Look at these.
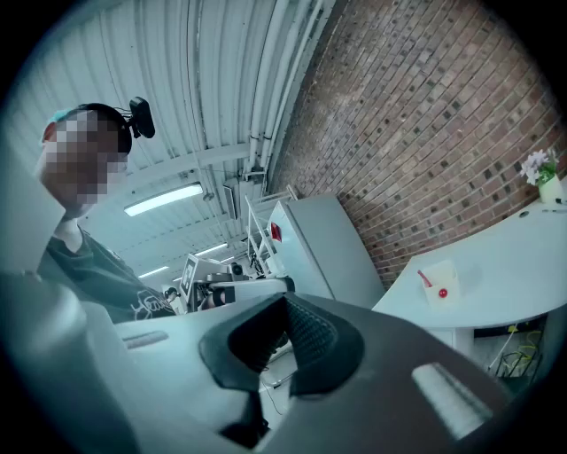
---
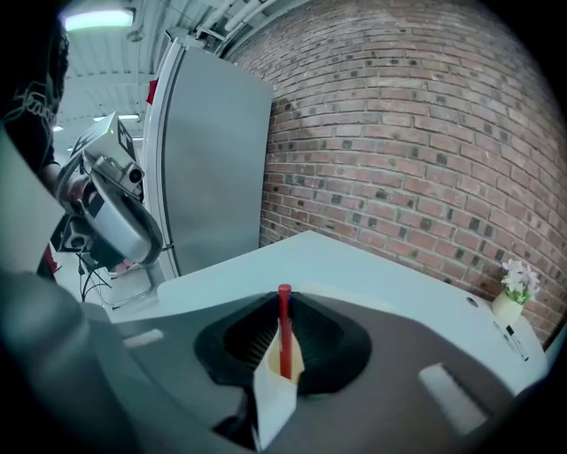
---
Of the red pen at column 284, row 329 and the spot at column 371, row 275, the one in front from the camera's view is the red pen at column 284, row 329.
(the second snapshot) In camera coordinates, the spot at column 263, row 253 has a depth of 0.40 meters.
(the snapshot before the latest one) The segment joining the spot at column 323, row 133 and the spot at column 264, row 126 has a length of 0.84 meters.
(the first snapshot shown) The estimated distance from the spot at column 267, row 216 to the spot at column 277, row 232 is 0.57 meters.
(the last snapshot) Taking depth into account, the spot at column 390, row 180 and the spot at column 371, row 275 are 0.34 meters apart.
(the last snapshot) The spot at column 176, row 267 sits 0.47 meters from the camera.
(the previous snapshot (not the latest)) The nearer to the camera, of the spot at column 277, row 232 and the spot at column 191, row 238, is the spot at column 277, row 232.
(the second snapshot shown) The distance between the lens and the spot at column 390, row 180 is 0.39 meters.
